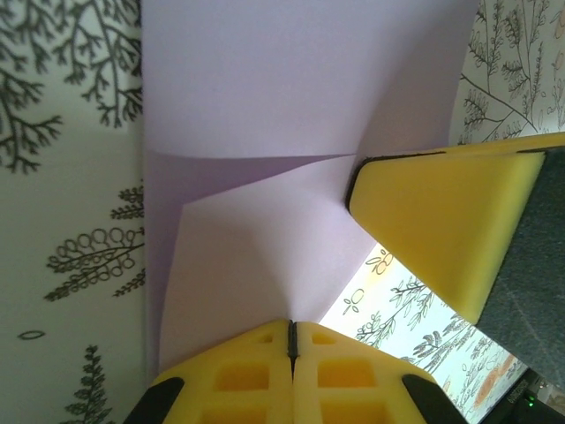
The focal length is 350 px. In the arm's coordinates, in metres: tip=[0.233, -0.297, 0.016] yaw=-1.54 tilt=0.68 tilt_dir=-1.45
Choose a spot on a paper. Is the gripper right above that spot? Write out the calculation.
Paper: at (291, 88)
Going straight down, the gripper lands at: (286, 333)
Offset right in the picture ~ 0.002 m
Offset up in the picture ~ 0.065 m
Picture right, in the arm's axes = (cos(yaw), sin(yaw)) = (cos(-1.54), sin(-1.54)) = (0.031, -1.000)
Picture up, in the arm's axes = (-sin(yaw), cos(yaw)) = (1.000, 0.031)
Move = offset right * picture right + offset up * picture up = 0.002 * (0.031, -1.000) + 0.065 * (1.000, 0.031) = (0.065, 0.000) m
Target = tip + move = (0.233, -0.297) + (0.065, 0.000) = (0.298, -0.297) m
Length of the move = sqrt(0.065**2 + 0.000**2) = 0.065 m
Lined up (within 0.02 m)? 0.065 >= 0.02, so no
